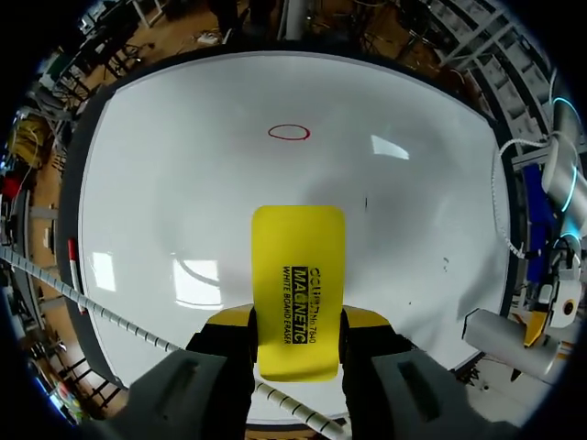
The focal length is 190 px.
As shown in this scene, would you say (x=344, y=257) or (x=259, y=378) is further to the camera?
(x=259, y=378)

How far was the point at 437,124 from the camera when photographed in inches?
8.90

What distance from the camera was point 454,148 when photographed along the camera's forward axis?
22.8 cm

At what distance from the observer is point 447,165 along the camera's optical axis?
224 mm

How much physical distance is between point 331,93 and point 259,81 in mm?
98

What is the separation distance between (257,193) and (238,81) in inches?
6.53

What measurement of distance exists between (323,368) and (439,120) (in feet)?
1.219

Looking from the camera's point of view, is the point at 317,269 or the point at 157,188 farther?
the point at 157,188

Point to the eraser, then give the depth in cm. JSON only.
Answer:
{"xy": [298, 285], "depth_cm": 9.0}

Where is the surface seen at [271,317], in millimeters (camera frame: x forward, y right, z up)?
(89, -13, -47)

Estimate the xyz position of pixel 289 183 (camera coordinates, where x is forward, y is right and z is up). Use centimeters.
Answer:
(20.1, -0.9, 4.3)

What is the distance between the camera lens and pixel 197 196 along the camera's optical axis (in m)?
0.190

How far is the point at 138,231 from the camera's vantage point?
180 mm

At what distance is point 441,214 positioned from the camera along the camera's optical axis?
219 millimetres

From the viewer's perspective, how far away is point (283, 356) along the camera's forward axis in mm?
86

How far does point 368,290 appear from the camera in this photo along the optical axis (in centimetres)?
20.4

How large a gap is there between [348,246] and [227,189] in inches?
5.61

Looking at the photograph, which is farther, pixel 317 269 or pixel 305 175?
pixel 305 175
